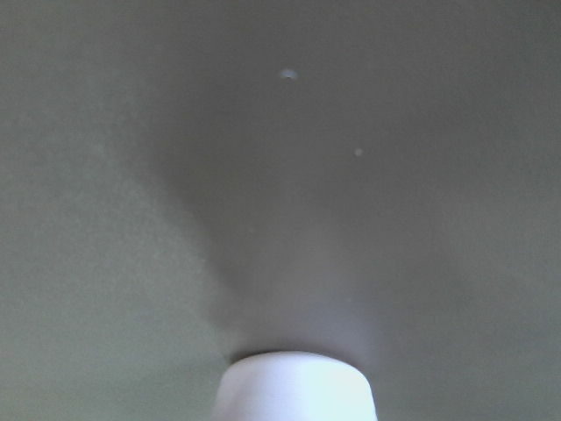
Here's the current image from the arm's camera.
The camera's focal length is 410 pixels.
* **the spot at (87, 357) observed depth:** 16.5 centimetres.
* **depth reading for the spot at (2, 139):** 7.7 centimetres.
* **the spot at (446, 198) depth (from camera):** 8.1 centimetres.
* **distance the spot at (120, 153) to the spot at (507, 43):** 6.7 centimetres.
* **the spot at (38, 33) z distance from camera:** 6.0 centimetres.
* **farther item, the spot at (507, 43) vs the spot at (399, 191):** The spot at (399, 191).
